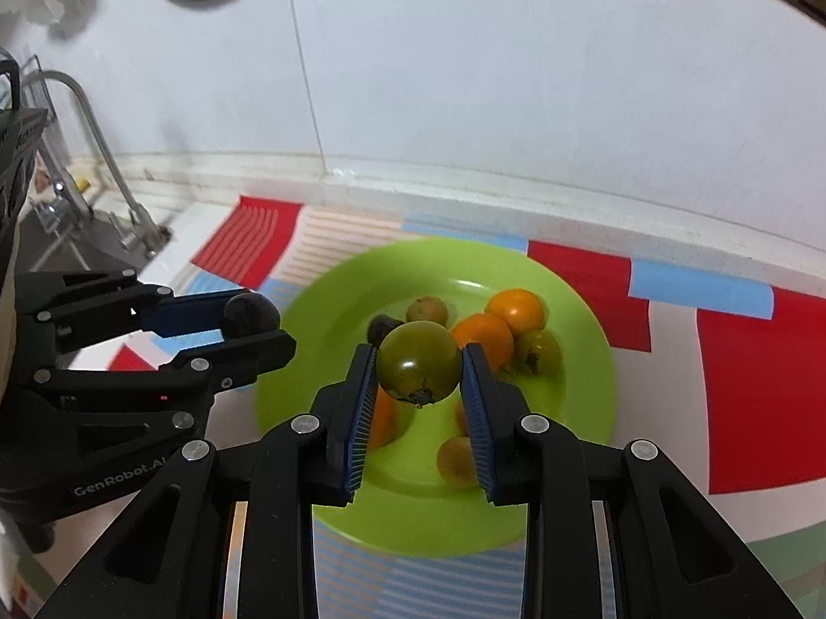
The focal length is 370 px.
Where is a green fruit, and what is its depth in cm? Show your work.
Location: (418, 360)
Opposite edges: (410, 322), (426, 404)
Apparent size = sqrt((426 - 410)^2 + (404 - 322)^2) = 84 px
Physical size ≈ 2.5 cm
Distance = focal length * physical size / apparent size = 370 * 2.5 / 84 = 11.0 cm
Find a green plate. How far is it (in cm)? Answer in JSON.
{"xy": [404, 509], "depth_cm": 15.5}
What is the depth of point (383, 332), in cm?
21.9
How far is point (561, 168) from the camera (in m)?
0.25
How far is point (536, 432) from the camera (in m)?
0.07
